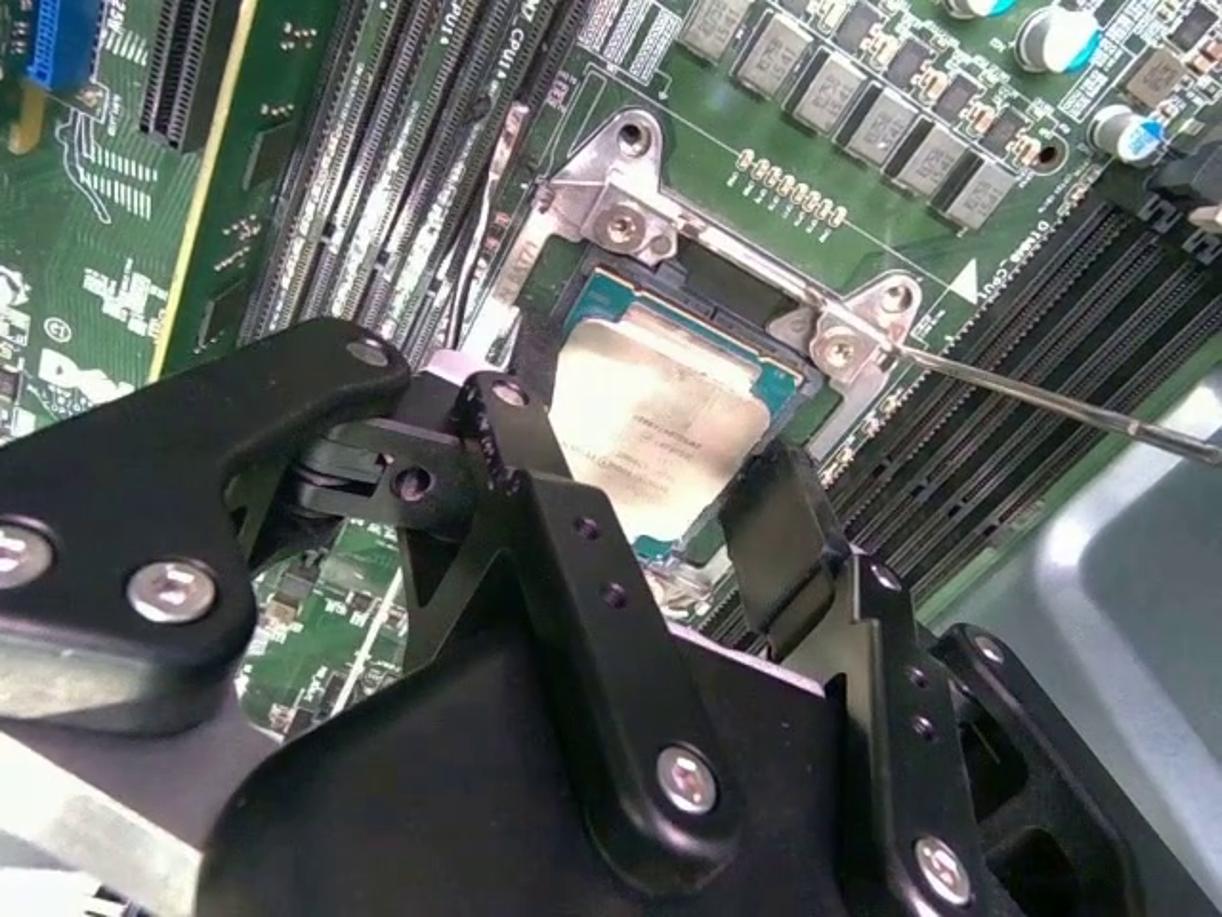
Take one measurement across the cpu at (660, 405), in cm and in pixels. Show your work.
Actual size ≈ 4.5 cm
Endpoints: (566, 326), (737, 470)
Size in the image = √((737 - 566)² + (470 - 326)²) = 224 px
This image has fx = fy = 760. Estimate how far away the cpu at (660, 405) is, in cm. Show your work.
Distance from the camera = focal length · actual size / size in the image = 760 · 4.5 / 224 = 15.3 cm
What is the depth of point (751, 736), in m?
0.080
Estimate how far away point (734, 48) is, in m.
0.115
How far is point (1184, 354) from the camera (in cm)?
14.3
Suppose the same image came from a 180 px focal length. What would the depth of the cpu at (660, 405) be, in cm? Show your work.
Distance from the camera = focal length · actual size / size in the image = 180 · 4.5 / 224 = 3.6 cm
